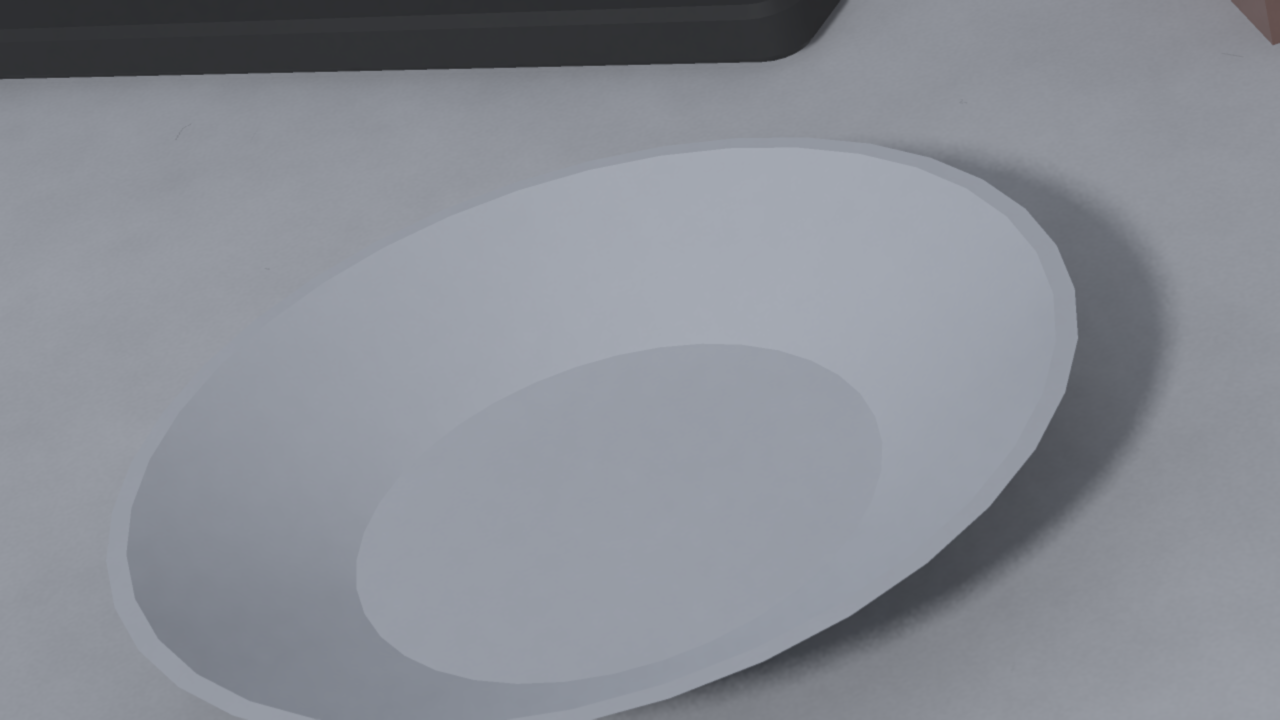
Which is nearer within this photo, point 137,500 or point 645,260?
point 137,500

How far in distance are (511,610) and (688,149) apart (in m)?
0.09

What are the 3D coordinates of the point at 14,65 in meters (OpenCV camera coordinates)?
(-0.131, -0.062, 0.623)

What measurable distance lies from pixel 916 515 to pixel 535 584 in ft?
0.19

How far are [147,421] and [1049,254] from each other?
6.31 inches

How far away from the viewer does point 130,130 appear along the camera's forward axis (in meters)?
0.59

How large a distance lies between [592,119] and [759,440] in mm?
124

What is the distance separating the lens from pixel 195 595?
416mm

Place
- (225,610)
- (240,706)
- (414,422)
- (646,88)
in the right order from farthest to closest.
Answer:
(646,88)
(414,422)
(225,610)
(240,706)

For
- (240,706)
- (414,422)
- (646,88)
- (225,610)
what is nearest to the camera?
(240,706)

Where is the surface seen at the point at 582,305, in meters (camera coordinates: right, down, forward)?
(-0.009, -0.009, 0.469)

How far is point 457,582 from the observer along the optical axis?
1.392ft

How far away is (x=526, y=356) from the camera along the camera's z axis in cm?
46.6

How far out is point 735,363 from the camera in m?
0.45

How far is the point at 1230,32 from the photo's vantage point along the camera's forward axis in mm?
503

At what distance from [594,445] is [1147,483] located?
8.5 cm

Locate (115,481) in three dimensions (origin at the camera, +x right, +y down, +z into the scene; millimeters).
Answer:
(-85, 20, 481)

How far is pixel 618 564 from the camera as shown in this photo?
41.7cm

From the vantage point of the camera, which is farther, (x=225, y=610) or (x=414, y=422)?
(x=414, y=422)

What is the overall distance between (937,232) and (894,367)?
0.02 metres

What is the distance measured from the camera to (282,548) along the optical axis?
0.43 meters

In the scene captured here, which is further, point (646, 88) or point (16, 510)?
point (646, 88)

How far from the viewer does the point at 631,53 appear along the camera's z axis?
0.55 metres
